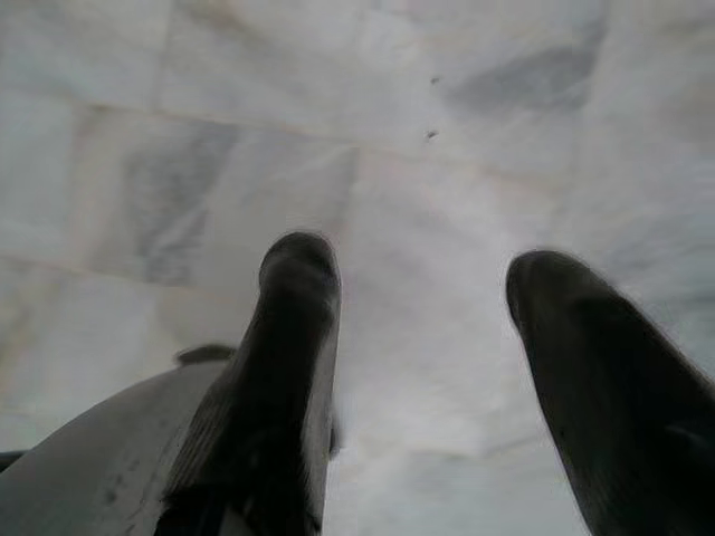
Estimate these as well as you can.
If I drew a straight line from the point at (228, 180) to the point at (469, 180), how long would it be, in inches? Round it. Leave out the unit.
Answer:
13
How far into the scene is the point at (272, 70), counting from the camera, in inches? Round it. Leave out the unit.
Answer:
25
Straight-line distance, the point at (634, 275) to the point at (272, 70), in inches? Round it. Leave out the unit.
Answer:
23
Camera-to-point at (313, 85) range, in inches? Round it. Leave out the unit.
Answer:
25
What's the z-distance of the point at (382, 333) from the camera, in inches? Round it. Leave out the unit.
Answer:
24
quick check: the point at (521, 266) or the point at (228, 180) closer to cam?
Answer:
point at (521, 266)
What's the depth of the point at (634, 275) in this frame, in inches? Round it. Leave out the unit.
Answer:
24
